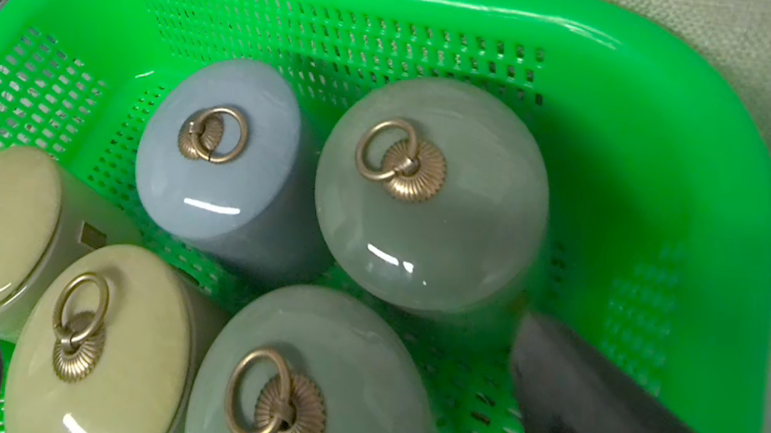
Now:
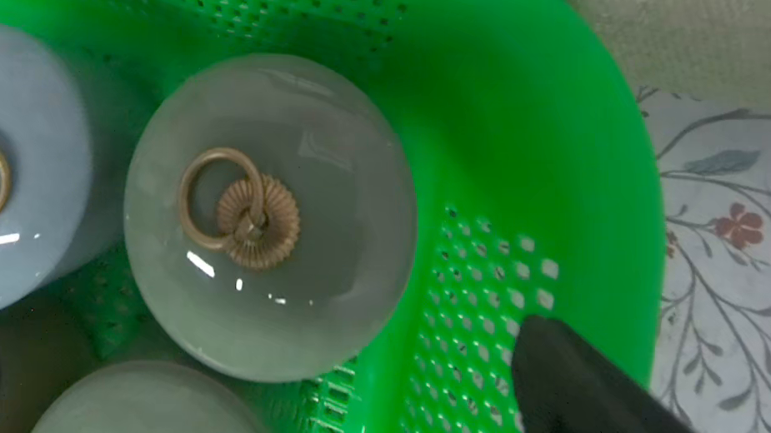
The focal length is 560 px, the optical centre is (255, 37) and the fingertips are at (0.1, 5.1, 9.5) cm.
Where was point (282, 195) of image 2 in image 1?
[432, 150]
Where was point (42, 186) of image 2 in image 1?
[266, 146]
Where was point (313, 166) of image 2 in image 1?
[460, 138]
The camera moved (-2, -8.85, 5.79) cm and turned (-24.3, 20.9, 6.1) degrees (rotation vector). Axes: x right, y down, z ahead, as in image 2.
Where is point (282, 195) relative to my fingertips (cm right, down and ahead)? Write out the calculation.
In image 1: (432, 150)
Lens distortion: small
Without the rotation = (432, 150) rotated by (24.3, -20.9, -6.1) degrees = (218, -101)
Parallax in y = -101 − 195 = -296 px
Pixels from centre = -101 − 37 = -138 px
Depth = (focal length × move down − pixels from centre × move ahead) ÷ parallax = (560 × (-8.85) − (-138) × 5.79) ÷ (-296) = (-4956 − (-799.02)) ÷ (-296) = -4156.98 ÷ (-296) = 14.0 cm
Right of the camera ≈ 0.7 cm
Down from the camera ≈ 3.7 cm
Offset = (right, down, depth) − fingertips = (0.7, 3.7, 14.0) − (0.1, 5.1, 9.5) = (0.6, -1.4, 4.5) cm
If I closed now, would that point be between the fingertips? no
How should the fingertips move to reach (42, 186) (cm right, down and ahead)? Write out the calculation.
In image 1: (266, 146)
Lens distortion: small
Without the rotation = (266, 146) rotated by (24.3, -20.9, -6.1) degrees = (49, -88)
Parallax in y = -88 − 186 = -274 px
Pixels from centre = -88 − 37 = -125 px
Depth = (focal length × move down − pixels from centre × move ahead) ÷ parallax = (560 × (-8.85) − (-125) × 5.79) ÷ (-274) = (-4956 − (-723.75)) ÷ (-274) = -4232.25 ÷ (-274) = 15.4 cm
Right of the camera ≈ -5.9 cm
Down from the camera ≈ 3.9 cm
Offset = (right, down, depth) − fingertips = (-5.9, 3.9, 15.4) − (0.1, 5.1, 9.5) = (-6.0, -1.2, 5.9) cm
If I closed now, would that point be between the fingertips? no
